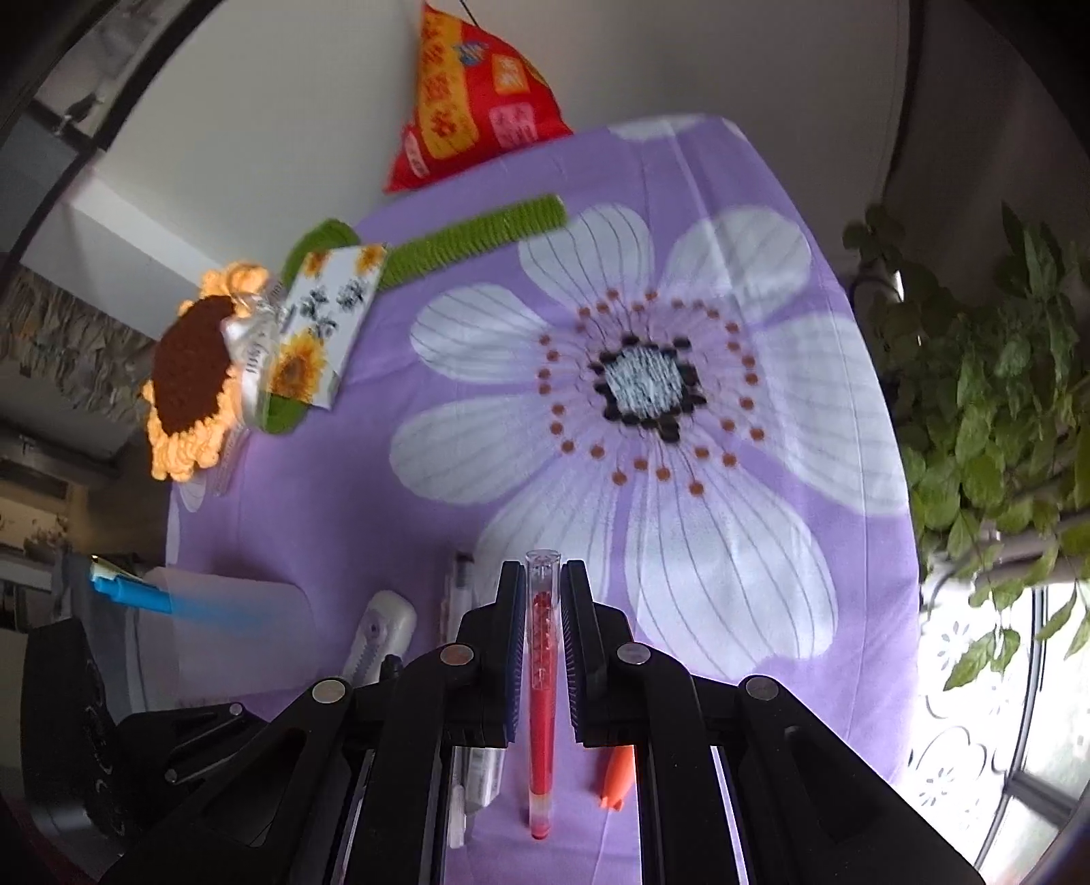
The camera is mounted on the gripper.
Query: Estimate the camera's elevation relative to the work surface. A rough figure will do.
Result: 169 mm
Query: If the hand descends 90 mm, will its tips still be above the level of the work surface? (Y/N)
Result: N
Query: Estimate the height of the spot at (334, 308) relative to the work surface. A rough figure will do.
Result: 28 mm
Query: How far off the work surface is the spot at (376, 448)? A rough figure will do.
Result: 0 mm
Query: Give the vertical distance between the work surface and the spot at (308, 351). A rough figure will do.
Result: 26 mm
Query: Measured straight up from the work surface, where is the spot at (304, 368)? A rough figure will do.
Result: 25 mm
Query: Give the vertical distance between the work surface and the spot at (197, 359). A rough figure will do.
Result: 60 mm
